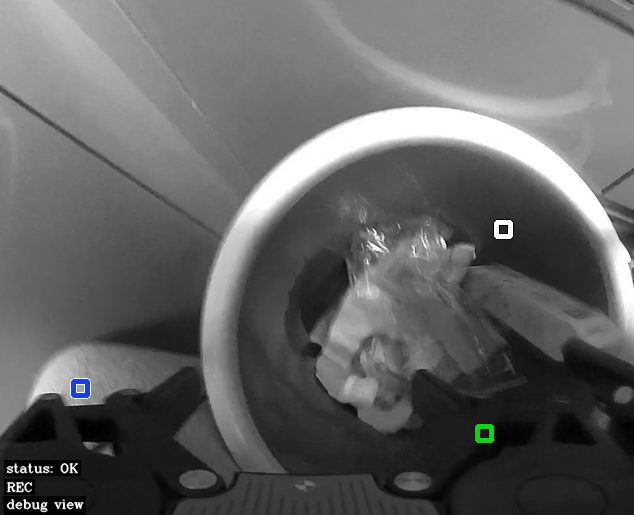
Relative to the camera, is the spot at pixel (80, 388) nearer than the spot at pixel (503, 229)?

Yes

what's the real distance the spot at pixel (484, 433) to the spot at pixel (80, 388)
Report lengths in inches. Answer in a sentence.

The Euclidean distance from the spot at pixel (484, 433) to the spot at pixel (80, 388) measures 8.0 inches.

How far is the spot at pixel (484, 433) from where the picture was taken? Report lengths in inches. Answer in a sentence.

Along the camera's viewing axis, the spot at pixel (484, 433) is 2.8 inches out.

